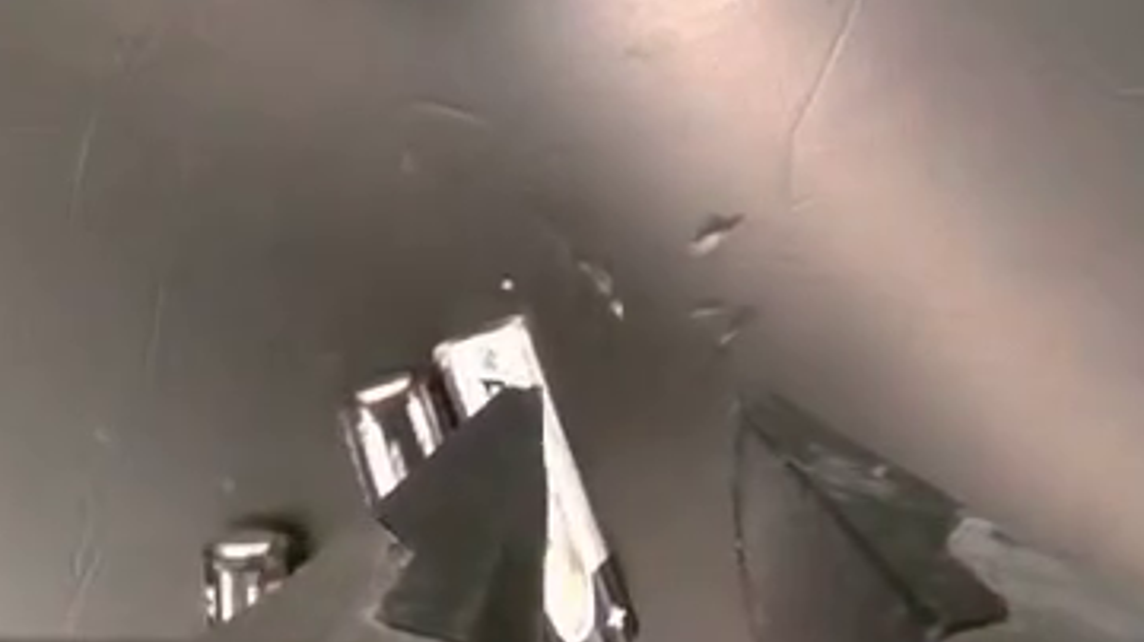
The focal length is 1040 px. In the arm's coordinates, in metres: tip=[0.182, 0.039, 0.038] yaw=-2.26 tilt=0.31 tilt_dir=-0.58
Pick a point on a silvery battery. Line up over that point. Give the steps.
Silvery battery: at (487, 363)
Where the gripper would land: (614, 368)
Gap right in the image ~ -0.018 m
Gap up in the image ~ 0.000 m
Image right, in the arm's axes = (cos(yaw), sin(yaw)) = (cos(-2.26), sin(-2.26)) = (-0.636, -0.772)
Image up, in the arm's axes = (-sin(yaw), cos(yaw)) = (0.772, -0.636)
Move = gap right * image right + gap up * image up = -0.018 * (-0.636, -0.772) + 0.000 * (0.772, -0.636) = (0.011, 0.014) m
Target = tip + move = (0.182, 0.039) + (0.011, 0.014) = (0.193, 0.053) m
Distance to move = sqrt(0.011**2 + 0.014**2) = 0.018 m
Already lined up (within 0.02 m)? 0.018 < 0.02, so yes
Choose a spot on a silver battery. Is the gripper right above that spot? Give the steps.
Silver battery: at (246, 557)
Where the gripper would land: (614, 368)
Gap right in the image ~ -0.052 m
Gap up in the image ~ -0.028 m
Image right, in the arm's axes = (cos(yaw), sin(yaw)) = (cos(-2.26), sin(-2.26)) = (-0.636, -0.772)
Image up, in the arm's axes = (-sin(yaw), cos(yaw)) = (0.772, -0.636)
Move = gap right * image right + gap up * image up = -0.052 * (-0.636, -0.772) + (-0.028) * (0.772, -0.636) = (0.011, 0.058) m
Target = tip + move = (0.182, 0.039) + (0.011, 0.058) = (0.193, 0.097) m
Distance to move = sqrt(0.011**2 + 0.058**2) = 0.059 m
Lined up (within 0.02 m)? 0.059 >= 0.02, so no
